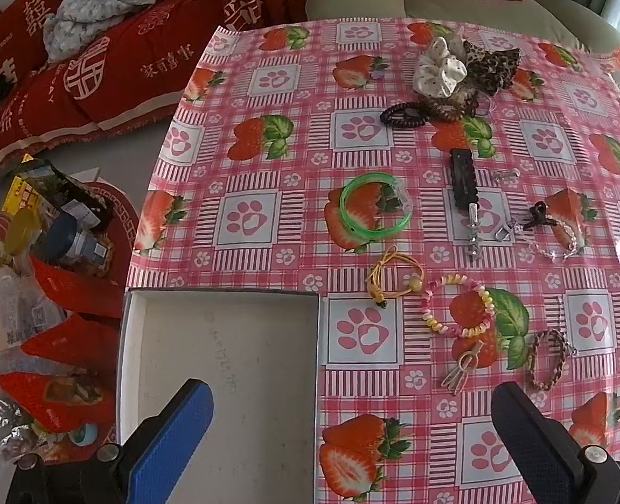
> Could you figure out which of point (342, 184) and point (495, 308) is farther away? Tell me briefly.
Comparing how far point (342, 184) and point (495, 308) are from the camera, the farther is point (342, 184).
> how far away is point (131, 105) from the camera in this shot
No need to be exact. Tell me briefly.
The estimated depth of point (131, 105) from the camera is 111 cm.
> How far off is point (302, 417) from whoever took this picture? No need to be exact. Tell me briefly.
The camera sees point (302, 417) at a depth of 28 cm.
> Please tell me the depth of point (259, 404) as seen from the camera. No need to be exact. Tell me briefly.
Point (259, 404) has a depth from the camera of 29 cm.
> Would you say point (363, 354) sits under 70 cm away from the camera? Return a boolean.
true
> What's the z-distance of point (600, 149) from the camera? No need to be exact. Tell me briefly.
The range from the camera to point (600, 149) is 33 cm.
